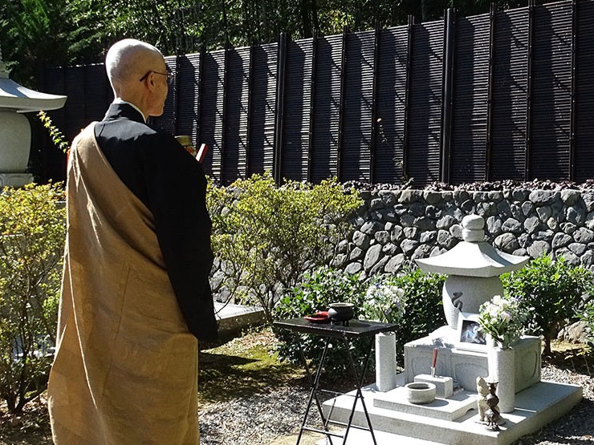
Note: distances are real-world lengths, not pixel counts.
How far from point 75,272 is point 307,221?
16.3ft

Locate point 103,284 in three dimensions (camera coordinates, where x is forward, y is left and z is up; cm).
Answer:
(339, 82, -27)

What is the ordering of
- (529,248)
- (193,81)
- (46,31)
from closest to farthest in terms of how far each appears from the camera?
(529,248)
(193,81)
(46,31)

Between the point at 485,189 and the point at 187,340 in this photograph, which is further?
the point at 485,189

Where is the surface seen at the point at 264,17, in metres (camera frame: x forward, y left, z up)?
(15.13, 0.60, 3.95)

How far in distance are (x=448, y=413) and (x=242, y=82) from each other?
7.16 metres

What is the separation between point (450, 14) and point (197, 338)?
6611 millimetres

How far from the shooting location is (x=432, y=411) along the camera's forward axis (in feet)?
16.9

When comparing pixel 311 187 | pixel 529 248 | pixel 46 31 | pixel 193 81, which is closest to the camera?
pixel 529 248

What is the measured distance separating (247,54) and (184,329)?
8293 mm

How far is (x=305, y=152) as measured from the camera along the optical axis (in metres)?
10.4

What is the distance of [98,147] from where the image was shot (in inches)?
135

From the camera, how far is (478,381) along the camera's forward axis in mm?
4941

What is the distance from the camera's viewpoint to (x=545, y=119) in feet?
26.4

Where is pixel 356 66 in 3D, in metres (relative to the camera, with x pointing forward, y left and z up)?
(9.84, -0.77, 1.98)

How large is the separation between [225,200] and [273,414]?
2.64 meters

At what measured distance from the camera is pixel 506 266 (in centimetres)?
560

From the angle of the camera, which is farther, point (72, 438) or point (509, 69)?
point (509, 69)

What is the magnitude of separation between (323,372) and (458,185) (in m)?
3.23

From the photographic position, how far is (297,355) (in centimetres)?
658

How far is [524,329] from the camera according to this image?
5966 mm

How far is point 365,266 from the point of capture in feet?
31.3

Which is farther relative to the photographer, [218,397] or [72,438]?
[218,397]
